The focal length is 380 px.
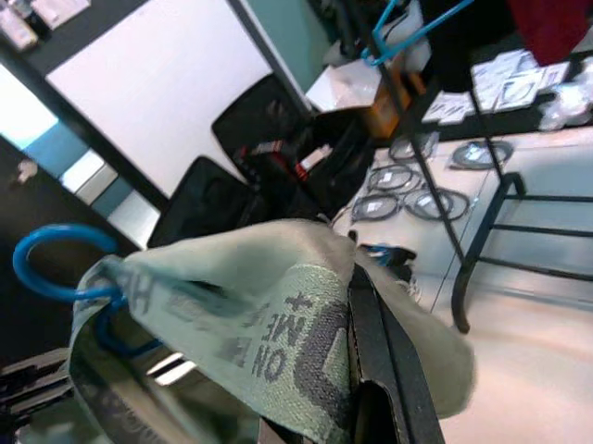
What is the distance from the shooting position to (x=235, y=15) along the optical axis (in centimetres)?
140.9

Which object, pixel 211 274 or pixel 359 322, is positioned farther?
pixel 211 274

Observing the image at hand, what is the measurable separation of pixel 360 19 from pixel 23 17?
99.2cm

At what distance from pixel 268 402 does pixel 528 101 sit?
4.618 ft

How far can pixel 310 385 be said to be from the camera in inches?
2.78

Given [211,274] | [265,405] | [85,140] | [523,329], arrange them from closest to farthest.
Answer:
[265,405], [211,274], [523,329], [85,140]

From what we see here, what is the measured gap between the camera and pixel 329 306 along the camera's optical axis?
3.19 inches

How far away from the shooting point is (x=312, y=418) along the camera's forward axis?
67mm

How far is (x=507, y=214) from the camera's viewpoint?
3.337 ft

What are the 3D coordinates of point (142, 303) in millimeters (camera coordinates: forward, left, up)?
(134, 55, -31)

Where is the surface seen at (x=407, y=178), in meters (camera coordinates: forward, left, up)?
(1.308, -0.386, 0.141)

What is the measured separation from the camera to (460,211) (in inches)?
43.38

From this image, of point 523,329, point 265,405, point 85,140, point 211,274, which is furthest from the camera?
point 85,140

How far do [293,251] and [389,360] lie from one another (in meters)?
0.040

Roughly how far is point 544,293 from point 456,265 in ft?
0.683

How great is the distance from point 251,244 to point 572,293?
96.8 centimetres

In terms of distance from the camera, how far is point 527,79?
1.256 meters

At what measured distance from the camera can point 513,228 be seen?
2.955 feet

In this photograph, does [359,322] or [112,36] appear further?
[112,36]

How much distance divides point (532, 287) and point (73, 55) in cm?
138.3

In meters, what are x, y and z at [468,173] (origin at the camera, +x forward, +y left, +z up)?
(1.180, -0.541, 0.142)

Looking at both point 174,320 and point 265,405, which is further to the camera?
point 174,320

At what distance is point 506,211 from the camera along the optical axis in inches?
40.19
